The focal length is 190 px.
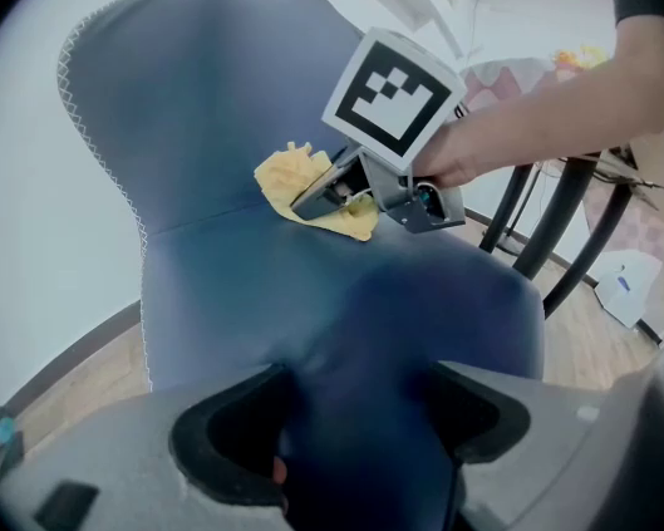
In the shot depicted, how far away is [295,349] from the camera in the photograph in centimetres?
11.3

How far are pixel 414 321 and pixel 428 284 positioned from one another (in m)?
0.050

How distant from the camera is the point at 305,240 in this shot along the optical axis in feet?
0.683

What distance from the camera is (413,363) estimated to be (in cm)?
10.5

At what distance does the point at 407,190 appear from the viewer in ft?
0.407

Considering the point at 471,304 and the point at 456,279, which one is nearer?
the point at 471,304

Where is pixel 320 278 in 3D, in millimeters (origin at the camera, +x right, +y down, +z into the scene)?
(-10, 11, 164)

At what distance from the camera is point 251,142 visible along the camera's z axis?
0.732 feet

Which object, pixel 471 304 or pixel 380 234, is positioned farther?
pixel 380 234

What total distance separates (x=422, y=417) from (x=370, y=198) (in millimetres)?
208

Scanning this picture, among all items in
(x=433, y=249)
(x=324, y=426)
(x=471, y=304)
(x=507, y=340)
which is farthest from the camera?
(x=433, y=249)

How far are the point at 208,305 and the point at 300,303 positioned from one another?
0.073 meters

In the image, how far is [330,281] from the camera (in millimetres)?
161

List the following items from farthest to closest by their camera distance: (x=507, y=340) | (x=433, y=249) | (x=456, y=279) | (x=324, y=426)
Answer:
(x=433, y=249), (x=456, y=279), (x=507, y=340), (x=324, y=426)

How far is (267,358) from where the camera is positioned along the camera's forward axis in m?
0.108

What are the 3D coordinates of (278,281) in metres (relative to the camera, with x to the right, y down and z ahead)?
(-0.046, 0.013, 0.159)

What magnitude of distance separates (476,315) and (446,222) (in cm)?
9.2

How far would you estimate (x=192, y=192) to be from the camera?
0.207 m

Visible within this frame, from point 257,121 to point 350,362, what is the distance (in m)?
0.291

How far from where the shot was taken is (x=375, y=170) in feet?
0.393

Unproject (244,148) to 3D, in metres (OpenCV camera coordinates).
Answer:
(-0.118, -0.152, 0.222)

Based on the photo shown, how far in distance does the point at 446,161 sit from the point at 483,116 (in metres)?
0.048

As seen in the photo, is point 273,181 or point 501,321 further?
point 273,181
